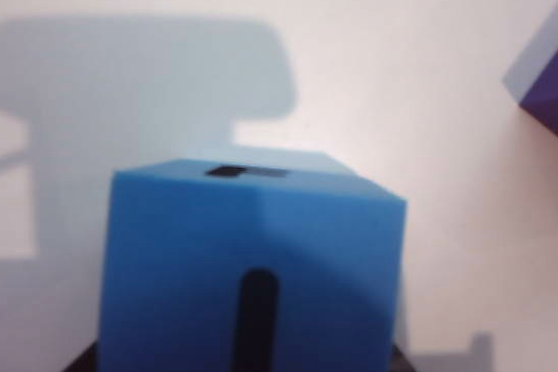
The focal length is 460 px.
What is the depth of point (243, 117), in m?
0.128
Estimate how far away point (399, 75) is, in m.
0.130
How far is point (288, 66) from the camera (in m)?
0.128
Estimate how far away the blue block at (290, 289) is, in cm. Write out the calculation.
Physical size: about 4.8 cm
Opposite edges: (105, 273), (395, 299)
Size in pixels = sqrt((395 - 105)^2 + (299 - 273)^2) = 291 px
Depth = focal length * physical size / size in pixels = 460 * 4.8 / 291 = 7.6 cm
